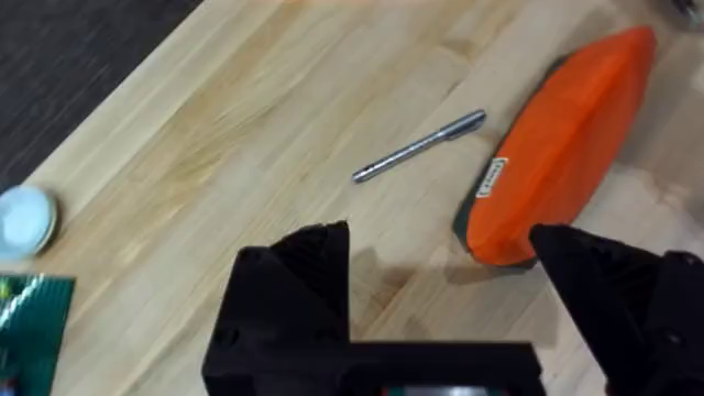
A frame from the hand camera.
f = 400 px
Q: checking depth order, the spot at (72, 31) or the spot at (457, 76) nearer the camera?
a. the spot at (72, 31)
b. the spot at (457, 76)
A: b. the spot at (457, 76)
